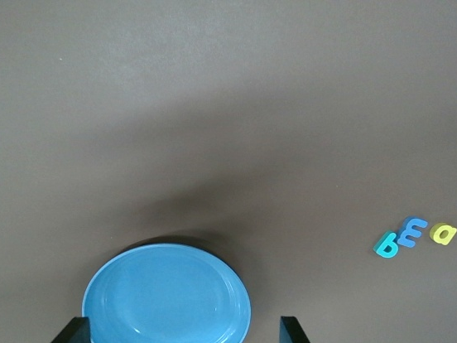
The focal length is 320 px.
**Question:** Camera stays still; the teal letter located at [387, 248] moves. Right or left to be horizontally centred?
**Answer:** left

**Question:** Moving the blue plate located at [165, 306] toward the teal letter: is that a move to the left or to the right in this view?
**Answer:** right

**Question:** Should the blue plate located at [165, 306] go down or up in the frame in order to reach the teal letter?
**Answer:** up

